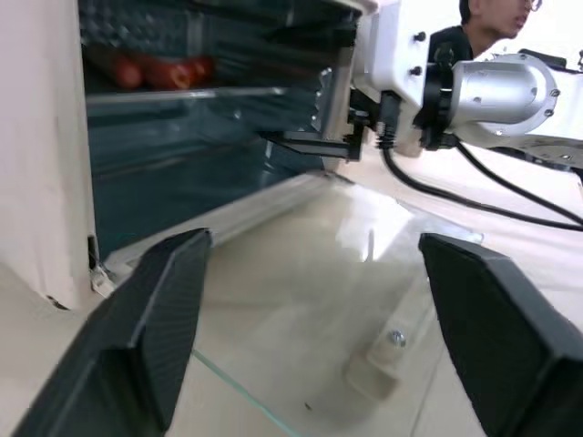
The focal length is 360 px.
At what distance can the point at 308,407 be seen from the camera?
6.59 inches

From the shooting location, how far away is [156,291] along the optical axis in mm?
65

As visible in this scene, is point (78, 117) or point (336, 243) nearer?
point (78, 117)

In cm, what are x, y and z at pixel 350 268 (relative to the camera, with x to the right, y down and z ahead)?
(4.4, 3.6, 27.0)

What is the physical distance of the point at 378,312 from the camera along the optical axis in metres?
0.232

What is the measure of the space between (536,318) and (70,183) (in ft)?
0.545

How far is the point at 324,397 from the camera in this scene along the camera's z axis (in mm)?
174

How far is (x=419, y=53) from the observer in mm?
222

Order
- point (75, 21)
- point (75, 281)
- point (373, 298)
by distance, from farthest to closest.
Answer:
point (373, 298) → point (75, 281) → point (75, 21)

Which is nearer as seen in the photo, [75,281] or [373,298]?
[75,281]

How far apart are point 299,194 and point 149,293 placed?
0.278 metres

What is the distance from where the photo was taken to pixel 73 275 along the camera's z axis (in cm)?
17.2

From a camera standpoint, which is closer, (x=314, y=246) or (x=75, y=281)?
(x=75, y=281)

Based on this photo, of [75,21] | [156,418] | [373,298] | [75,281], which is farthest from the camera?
[373,298]

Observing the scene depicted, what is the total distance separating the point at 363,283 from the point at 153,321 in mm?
211

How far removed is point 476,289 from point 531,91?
0.224 metres

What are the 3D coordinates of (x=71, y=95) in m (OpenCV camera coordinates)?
(-0.084, -0.048, 0.135)

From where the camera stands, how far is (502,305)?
65mm

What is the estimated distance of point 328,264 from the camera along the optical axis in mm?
268

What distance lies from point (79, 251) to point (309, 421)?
0.434ft

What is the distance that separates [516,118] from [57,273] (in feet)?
0.955

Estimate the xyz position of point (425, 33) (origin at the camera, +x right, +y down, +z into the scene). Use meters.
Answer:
(0.084, -0.117, 0.222)

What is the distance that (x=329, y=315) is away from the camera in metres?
0.223
